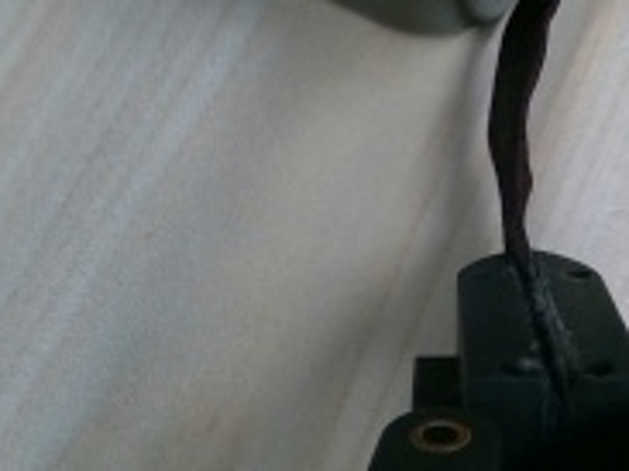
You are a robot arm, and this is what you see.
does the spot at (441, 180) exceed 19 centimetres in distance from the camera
No
